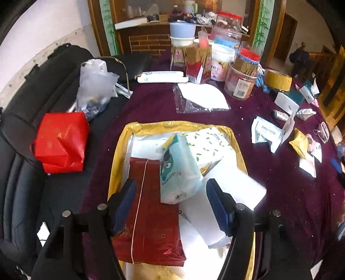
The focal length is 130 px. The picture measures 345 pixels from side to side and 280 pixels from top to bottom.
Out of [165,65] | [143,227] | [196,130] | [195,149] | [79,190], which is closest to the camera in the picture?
[143,227]

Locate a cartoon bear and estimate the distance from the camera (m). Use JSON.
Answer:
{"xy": [179, 170], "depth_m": 0.143}

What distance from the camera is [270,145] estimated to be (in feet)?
0.754

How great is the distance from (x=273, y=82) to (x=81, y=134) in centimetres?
80.5

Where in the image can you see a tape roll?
(278, 79)

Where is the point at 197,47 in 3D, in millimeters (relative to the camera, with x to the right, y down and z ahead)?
(64, -242, 257)

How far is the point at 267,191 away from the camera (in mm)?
190

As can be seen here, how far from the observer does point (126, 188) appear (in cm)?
9.7

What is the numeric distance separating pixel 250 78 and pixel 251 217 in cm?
32.1

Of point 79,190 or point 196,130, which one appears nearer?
point 196,130

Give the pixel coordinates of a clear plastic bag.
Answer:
(94, 86)

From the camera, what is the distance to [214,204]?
0.299ft

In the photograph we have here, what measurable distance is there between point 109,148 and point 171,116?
0.466 feet

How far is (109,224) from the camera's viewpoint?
0.203 feet

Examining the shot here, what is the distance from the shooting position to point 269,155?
0.227 m

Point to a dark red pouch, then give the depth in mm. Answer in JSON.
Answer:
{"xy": [149, 215], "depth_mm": 131}

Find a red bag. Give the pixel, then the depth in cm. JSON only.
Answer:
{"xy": [60, 142], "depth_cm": 42.4}

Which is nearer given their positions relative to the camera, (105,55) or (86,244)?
(86,244)

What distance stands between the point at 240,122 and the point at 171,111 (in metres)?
0.159

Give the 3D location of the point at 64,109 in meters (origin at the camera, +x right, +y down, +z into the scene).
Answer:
(-0.736, -0.250, 0.672)

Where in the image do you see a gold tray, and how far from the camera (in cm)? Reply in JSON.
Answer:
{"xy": [121, 155], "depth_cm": 18.2}

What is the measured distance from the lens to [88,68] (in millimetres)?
563

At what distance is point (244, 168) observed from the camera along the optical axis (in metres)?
0.179
